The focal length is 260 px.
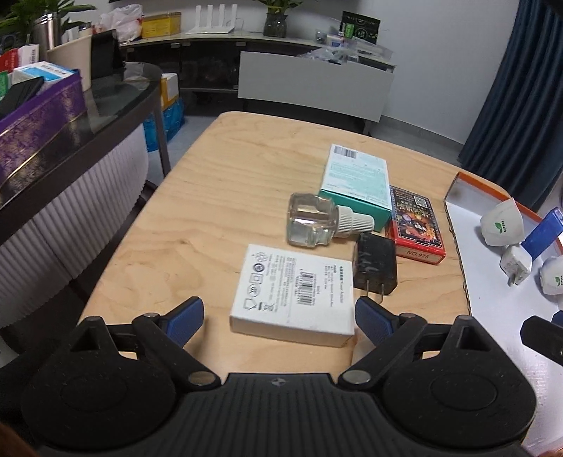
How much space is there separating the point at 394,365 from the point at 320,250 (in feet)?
0.53

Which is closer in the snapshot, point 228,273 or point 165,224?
point 228,273

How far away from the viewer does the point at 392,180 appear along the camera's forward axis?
0.32 metres

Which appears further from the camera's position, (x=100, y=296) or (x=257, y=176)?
(x=257, y=176)

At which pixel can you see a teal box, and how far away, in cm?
(356,181), 24.7 cm

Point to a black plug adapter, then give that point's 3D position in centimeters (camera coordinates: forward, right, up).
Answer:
(375, 269), at (19.0, 7.2, -2.2)

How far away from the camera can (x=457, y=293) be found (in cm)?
20.9

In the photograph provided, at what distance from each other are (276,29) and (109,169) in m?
1.04

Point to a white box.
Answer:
(293,293)

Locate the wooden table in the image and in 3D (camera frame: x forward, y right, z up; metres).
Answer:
(218,182), at (0.268, -0.065, 0.061)

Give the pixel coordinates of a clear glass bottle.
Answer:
[312, 225]

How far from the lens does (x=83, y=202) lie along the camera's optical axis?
29.2cm

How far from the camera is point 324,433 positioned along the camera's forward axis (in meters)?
0.04

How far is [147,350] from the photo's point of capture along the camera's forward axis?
0.244 ft

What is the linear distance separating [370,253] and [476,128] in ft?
5.25

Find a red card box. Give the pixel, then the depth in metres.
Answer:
(415, 225), 0.234 metres

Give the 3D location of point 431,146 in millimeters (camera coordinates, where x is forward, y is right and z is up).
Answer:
(1401, 964, 598)

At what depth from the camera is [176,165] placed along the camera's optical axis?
28.1cm

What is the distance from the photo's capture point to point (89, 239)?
0.33 metres

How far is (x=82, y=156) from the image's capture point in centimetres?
20.6

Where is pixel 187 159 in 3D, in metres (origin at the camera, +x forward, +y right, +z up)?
(0.292, -0.111, 0.097)

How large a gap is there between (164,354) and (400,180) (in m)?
0.34

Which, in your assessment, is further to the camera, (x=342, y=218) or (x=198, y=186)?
(x=198, y=186)
